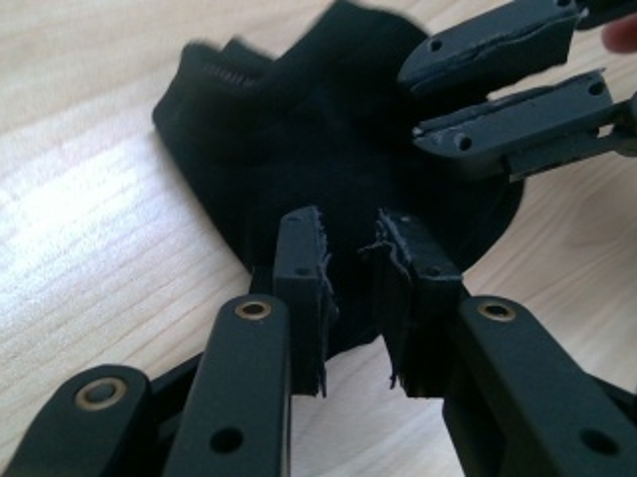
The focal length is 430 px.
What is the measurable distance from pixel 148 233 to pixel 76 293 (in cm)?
2.4

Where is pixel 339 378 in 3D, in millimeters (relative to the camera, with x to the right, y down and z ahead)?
(6, 43, 131)

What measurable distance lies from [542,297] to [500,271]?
22 millimetres

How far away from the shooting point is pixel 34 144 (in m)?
0.111

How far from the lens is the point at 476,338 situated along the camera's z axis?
64mm

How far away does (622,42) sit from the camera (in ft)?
0.438

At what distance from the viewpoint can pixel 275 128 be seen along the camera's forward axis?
0.325 feet

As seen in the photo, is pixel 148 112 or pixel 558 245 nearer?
pixel 148 112

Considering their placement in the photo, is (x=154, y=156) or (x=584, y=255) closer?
(x=154, y=156)

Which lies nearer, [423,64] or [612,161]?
[423,64]

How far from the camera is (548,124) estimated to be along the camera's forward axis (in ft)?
0.316

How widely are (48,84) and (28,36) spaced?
0.015 m

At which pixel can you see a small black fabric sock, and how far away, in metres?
[331,150], 0.103 metres

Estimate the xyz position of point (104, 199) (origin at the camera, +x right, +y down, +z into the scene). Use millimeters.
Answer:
(-58, -11, 115)

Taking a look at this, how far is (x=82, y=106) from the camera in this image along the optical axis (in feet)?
0.385

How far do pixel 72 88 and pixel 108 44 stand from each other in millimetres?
18

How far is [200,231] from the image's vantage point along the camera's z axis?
0.123 meters

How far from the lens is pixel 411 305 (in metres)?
0.075
